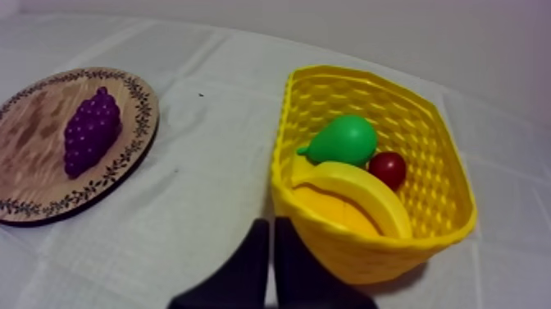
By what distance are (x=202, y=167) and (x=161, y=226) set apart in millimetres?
88

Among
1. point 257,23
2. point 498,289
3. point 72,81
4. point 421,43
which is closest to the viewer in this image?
point 498,289

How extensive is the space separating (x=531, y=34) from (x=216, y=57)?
0.648 metres

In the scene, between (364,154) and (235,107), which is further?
(235,107)

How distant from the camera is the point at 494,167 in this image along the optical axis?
1.454ft

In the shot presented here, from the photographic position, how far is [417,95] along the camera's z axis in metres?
0.345

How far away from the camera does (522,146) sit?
50.7 centimetres

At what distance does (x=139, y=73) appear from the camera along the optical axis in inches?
18.49

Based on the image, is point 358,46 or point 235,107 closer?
point 235,107

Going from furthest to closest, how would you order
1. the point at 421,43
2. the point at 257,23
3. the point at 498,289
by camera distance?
the point at 257,23 → the point at 421,43 → the point at 498,289

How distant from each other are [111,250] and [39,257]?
0.082m

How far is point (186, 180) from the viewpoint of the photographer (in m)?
0.337

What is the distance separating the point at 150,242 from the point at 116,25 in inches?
21.36

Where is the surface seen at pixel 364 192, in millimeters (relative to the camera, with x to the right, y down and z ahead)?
(84, 39, 329)

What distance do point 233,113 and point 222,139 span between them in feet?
0.175

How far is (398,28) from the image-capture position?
0.565 m

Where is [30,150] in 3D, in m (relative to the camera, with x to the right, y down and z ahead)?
(-0.335, -0.007, 0.322)

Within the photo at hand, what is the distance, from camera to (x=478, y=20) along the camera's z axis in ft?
1.672

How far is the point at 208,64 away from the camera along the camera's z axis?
512 mm

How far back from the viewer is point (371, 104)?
0.375 metres

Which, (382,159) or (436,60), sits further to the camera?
(436,60)

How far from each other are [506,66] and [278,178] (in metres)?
0.621

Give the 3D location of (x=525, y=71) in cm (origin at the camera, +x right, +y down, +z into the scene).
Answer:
(53.5, -18.8, 54.0)
